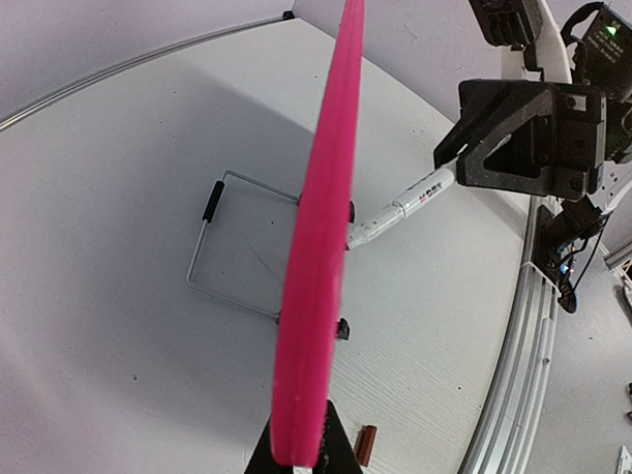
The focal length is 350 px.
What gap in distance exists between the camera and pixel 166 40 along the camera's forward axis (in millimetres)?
540

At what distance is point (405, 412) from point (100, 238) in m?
0.38

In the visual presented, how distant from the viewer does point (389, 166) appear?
0.56m

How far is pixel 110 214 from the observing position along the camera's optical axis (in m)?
0.34

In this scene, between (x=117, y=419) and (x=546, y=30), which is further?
(x=117, y=419)

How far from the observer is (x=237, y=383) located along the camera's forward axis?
0.991 feet

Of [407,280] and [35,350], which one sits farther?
[407,280]

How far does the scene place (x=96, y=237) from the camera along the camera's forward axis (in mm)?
323

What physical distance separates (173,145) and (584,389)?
76.0 centimetres

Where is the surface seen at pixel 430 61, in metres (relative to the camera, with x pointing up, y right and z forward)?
(0.403, 0.267, 0.716)

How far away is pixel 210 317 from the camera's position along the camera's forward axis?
0.33m

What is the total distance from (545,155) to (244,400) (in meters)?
0.31

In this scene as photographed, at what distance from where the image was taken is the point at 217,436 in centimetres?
26.9

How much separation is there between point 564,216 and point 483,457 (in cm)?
46.8

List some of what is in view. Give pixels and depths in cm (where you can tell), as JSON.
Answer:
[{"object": "cap", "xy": [366, 443], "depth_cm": 30.3}, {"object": "marker", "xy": [403, 204], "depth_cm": 15.8}, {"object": "wire stand", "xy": [234, 252]}]

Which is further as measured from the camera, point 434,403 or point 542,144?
point 434,403

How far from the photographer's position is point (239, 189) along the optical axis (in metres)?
0.42

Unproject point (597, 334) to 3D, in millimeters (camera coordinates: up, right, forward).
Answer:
(-199, 573, 540)
